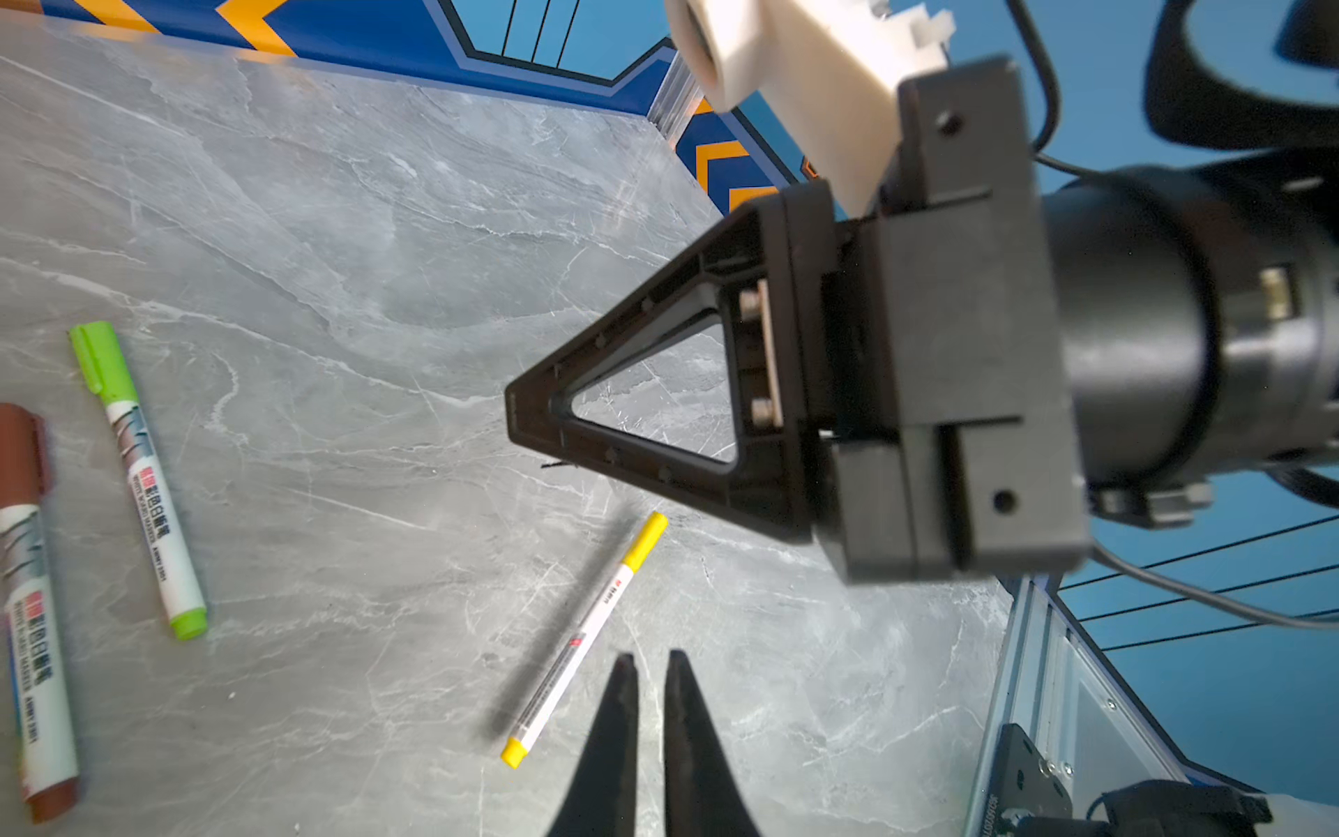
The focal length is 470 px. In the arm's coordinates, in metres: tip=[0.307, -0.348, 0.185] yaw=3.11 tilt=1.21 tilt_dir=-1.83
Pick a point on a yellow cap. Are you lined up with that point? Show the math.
Yellow cap: at (653, 524)
Where the gripper would land if lowered vertically: (463, 748)
Gap right in the picture ≈ 0.084 m
Gap up in the picture ≈ 0.113 m
Picture right, in the arm's axes = (cos(yaw), sin(yaw)) = (cos(3.11), sin(3.11)) = (-1.000, 0.032)
Picture up, in the arm's axes = (-sin(yaw), cos(yaw)) = (-0.032, -1.000)
Move = gap right × picture right + gap up × picture up = 0.084 × (-1.000, 0.032) + 0.113 × (-0.032, -1.000) = (-0.088, -0.110) m
Goal = tip + move = (0.307, -0.348) + (-0.088, -0.110) = (0.219, -0.458) m
Distance to move = √((-0.088)² + (-0.110)²) = 0.141 m
Lined up (within 0.02 m)? 0.141 ≥ 0.02, so no
